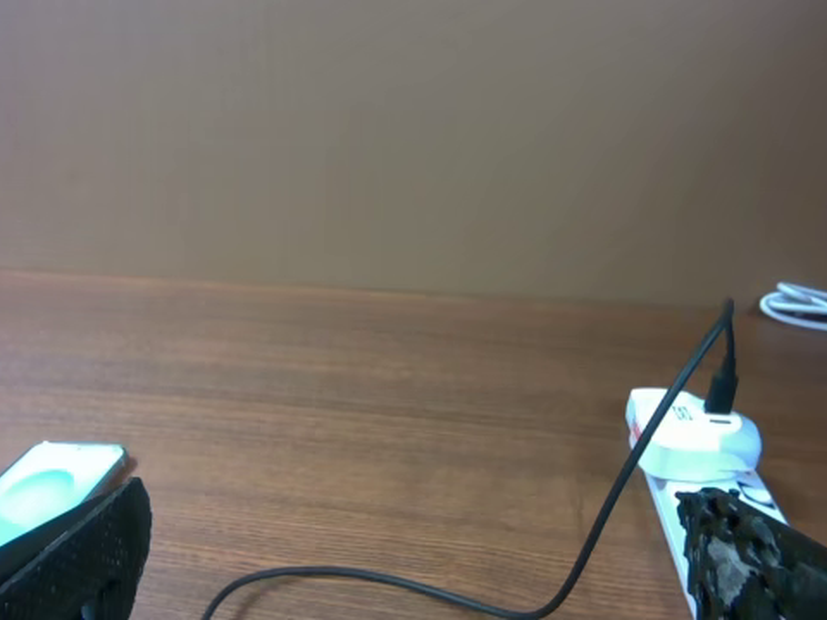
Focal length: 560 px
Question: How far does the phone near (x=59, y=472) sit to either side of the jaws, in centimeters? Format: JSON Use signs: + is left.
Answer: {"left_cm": 23.2}

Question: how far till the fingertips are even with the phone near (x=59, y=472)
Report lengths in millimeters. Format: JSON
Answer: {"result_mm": 205}

